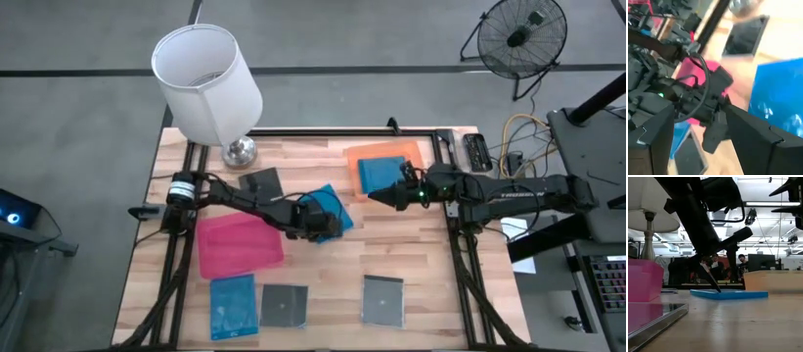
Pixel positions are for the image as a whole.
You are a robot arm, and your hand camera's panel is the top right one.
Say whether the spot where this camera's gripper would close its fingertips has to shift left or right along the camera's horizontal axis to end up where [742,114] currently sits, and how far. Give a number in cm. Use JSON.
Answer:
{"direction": "right", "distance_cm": 2.2}

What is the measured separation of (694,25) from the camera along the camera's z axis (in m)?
1.97

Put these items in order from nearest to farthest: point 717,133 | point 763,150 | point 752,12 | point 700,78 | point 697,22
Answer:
point 763,150
point 717,133
point 752,12
point 700,78
point 697,22

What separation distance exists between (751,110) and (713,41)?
0.36 m

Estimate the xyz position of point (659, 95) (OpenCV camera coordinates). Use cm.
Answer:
(-7.8, 1.1, 21.0)

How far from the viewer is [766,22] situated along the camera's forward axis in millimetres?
446

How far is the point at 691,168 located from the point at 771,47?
1.274ft

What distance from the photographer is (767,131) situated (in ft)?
0.24

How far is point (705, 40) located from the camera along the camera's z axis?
2.204 feet

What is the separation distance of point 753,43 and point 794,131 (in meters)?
0.25

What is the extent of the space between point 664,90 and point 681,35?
5.778 feet

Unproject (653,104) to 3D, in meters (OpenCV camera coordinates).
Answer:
(-0.084, 0.024, 0.207)

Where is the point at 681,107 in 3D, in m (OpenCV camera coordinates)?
(-0.062, 0.036, 0.279)

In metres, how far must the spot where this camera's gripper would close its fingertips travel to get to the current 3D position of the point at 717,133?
0.13

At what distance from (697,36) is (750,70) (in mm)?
448

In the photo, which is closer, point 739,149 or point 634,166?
point 634,166

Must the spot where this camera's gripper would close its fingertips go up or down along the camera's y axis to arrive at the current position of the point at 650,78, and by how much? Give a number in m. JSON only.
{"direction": "up", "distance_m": 0.034}

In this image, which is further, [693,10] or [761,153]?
[693,10]

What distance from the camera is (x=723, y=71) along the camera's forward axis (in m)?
0.28

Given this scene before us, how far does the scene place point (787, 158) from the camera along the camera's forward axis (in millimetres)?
57

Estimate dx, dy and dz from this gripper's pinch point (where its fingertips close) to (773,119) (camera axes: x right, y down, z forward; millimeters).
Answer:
(118, 44, 221)

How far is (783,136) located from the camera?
0.229 ft

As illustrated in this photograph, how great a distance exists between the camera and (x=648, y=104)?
207 mm

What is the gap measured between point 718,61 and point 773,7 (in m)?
0.22

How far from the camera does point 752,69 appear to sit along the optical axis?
42.5 centimetres

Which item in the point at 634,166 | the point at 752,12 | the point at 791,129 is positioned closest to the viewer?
the point at 634,166
